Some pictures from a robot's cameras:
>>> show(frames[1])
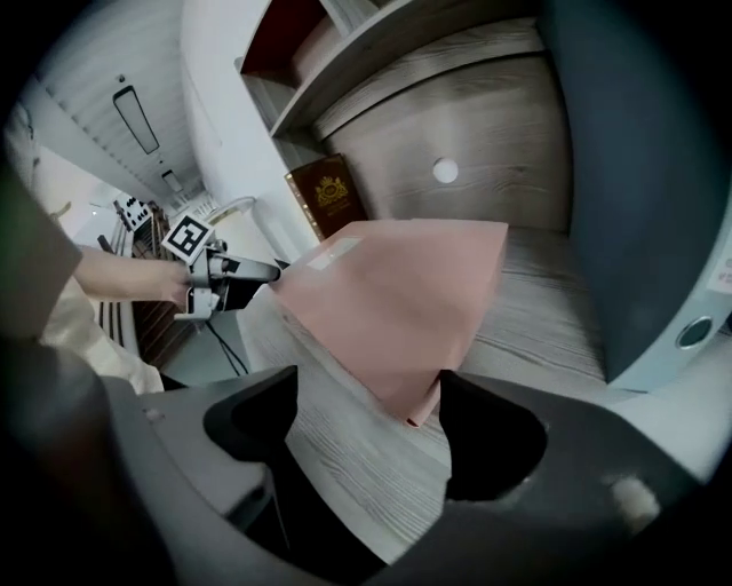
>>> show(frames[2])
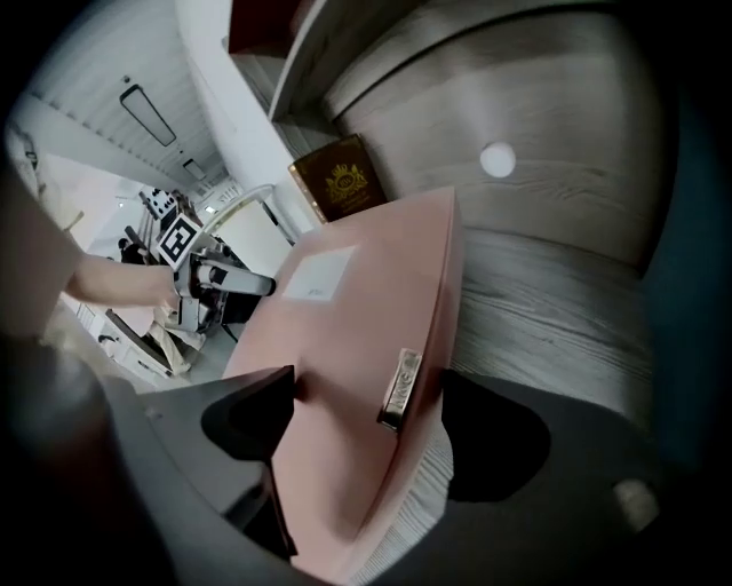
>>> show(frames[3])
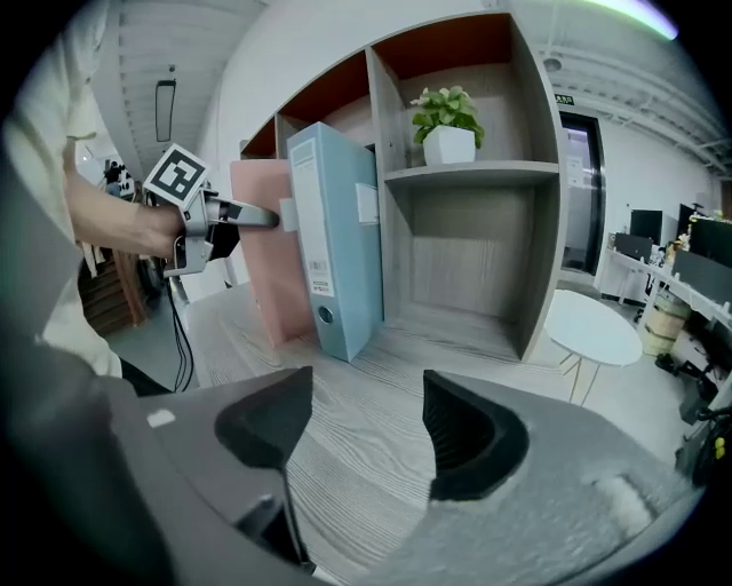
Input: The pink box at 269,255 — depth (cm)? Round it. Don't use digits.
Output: Twenty-six centimetres.
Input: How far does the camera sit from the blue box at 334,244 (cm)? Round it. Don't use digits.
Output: Twenty centimetres.
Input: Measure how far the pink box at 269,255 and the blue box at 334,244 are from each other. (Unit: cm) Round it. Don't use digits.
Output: Thirteen centimetres.
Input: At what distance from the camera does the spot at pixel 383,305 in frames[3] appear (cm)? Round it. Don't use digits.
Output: Thirty-three centimetres.
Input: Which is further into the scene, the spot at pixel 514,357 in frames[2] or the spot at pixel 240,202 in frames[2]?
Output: The spot at pixel 240,202 in frames[2].
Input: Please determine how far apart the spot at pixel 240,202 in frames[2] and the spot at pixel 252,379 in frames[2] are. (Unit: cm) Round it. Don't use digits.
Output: Ninety-four centimetres.
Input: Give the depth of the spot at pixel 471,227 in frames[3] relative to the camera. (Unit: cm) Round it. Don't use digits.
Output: Thirty-one centimetres.
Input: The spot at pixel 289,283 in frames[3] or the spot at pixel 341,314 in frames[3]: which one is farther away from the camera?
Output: The spot at pixel 289,283 in frames[3].
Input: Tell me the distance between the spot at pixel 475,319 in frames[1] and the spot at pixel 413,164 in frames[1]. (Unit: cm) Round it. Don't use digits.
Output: Thirty-four centimetres.
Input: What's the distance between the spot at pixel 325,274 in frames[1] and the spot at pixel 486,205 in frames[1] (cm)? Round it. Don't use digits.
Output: Thirty-one centimetres.
